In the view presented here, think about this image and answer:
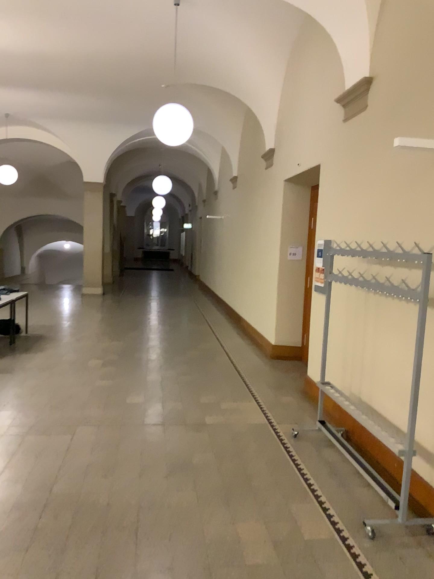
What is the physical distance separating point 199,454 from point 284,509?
0.94 m

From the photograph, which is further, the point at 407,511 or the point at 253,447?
the point at 253,447

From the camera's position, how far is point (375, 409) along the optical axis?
386 cm

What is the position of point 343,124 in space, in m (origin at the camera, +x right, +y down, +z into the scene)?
(1.26, -1.57, 4.75)

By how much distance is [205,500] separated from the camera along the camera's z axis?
3250mm

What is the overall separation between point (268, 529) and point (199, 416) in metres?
1.82

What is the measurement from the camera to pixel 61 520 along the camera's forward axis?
9.62 ft

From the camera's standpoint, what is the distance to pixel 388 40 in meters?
3.89

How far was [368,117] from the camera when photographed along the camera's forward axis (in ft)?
13.9

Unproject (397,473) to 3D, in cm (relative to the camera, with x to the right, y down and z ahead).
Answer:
(123, 128, 324)

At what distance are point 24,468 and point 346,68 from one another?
441 centimetres

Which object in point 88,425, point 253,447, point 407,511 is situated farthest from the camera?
point 88,425

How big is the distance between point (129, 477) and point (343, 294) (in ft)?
7.86

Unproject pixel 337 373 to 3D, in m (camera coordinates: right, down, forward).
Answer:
(1.13, 0.84, 4.49)

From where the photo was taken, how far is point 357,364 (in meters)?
4.38

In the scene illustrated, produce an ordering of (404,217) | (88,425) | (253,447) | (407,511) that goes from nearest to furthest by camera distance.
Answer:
(407,511)
(404,217)
(253,447)
(88,425)

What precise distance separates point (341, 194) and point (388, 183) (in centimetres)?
101

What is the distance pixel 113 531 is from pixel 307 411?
262cm

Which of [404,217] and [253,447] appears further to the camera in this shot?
[253,447]

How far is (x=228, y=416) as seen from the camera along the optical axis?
15.5 ft

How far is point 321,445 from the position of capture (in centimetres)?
418

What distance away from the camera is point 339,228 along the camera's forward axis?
4863 millimetres

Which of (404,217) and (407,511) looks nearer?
(407,511)
